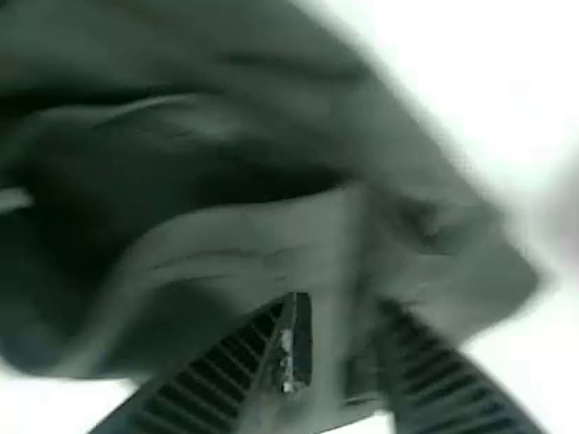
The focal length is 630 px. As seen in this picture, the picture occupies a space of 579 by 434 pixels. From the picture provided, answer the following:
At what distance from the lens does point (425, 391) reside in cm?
9.8

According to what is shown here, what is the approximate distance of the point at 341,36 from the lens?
15.4 centimetres

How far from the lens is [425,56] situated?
0.154 metres

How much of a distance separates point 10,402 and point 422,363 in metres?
0.157

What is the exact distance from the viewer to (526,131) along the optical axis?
0.159 metres

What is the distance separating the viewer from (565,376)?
186mm

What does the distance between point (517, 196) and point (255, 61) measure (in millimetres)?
78

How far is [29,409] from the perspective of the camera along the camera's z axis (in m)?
0.211

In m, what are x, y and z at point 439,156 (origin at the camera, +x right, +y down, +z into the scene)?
(0.039, -0.016, 0.161)

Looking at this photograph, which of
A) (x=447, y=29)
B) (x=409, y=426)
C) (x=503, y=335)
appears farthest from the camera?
(x=503, y=335)

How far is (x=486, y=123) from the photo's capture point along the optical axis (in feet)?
0.521

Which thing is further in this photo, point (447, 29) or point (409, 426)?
point (447, 29)

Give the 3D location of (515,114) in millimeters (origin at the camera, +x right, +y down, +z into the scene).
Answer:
(58, -26, 157)

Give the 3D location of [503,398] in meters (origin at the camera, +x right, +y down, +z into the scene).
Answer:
(0.034, 0.029, 0.096)

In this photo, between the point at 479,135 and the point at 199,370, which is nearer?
the point at 199,370

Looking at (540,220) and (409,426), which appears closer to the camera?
(409,426)

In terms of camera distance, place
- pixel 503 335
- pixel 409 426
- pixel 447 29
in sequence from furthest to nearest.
pixel 503 335 → pixel 447 29 → pixel 409 426

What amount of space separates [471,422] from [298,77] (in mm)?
95

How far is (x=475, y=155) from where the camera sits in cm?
16.2

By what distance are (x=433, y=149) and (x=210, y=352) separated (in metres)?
0.083

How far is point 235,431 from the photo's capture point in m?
0.093
